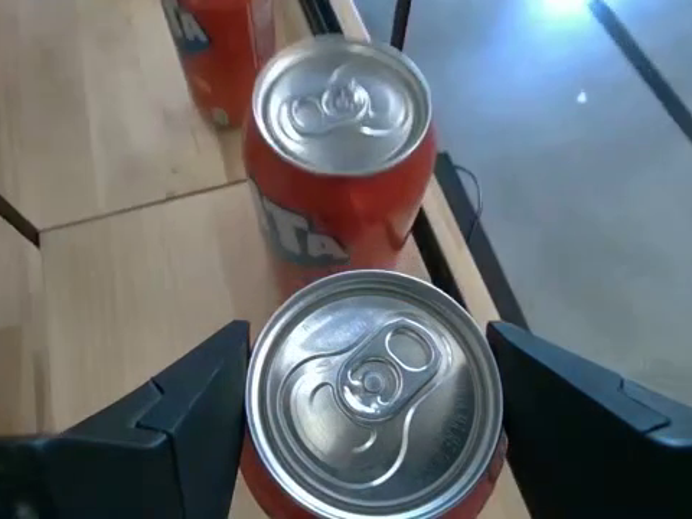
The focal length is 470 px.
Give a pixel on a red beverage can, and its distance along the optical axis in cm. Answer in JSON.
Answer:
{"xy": [369, 389], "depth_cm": 9.5}

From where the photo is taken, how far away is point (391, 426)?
0.093 meters

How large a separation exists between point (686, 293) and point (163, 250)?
57.81 inches

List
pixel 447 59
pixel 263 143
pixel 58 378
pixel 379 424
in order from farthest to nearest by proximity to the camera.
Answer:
1. pixel 447 59
2. pixel 58 378
3. pixel 263 143
4. pixel 379 424

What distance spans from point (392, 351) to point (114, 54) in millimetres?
384

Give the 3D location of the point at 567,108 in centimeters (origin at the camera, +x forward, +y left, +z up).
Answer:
(155.2, -72.8, 49.7)

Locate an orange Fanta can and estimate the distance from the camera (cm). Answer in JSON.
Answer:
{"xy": [340, 144], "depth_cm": 13.8}

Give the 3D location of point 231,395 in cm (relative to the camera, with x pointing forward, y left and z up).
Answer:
(8.6, 2.1, -2.5)

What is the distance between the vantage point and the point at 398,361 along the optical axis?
0.099m

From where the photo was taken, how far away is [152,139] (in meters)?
0.340

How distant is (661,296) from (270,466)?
1480 mm

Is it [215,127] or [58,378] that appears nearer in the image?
[58,378]

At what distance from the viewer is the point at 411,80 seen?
0.148 metres

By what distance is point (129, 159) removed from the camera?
0.332 metres

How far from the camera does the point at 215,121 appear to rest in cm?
33.8

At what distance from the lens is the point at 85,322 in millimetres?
238

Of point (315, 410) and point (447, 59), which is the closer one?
point (315, 410)

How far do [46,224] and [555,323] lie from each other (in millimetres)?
1200

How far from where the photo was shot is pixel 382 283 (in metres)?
0.109
